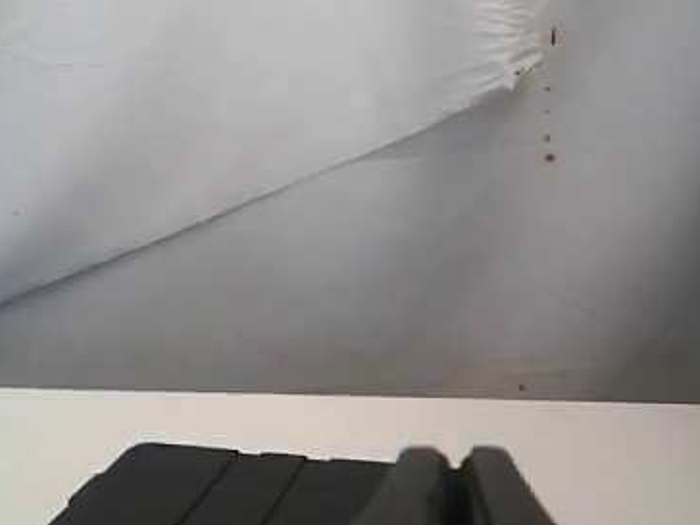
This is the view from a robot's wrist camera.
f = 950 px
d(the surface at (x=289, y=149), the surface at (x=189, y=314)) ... 20.9 cm
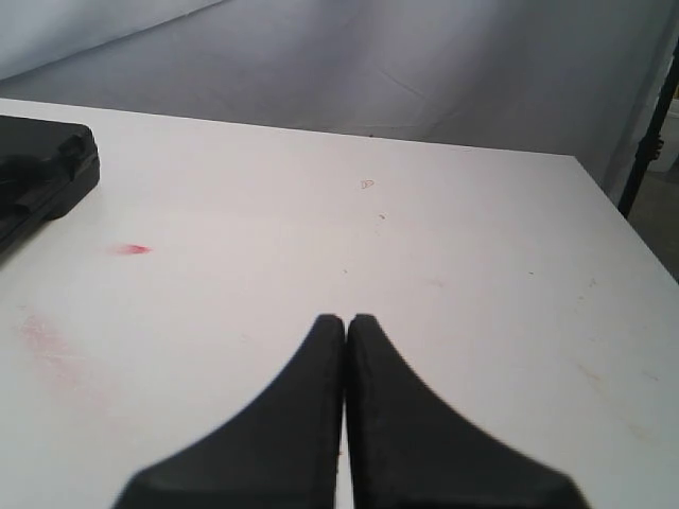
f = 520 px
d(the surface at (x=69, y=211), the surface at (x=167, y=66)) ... 53.6 cm
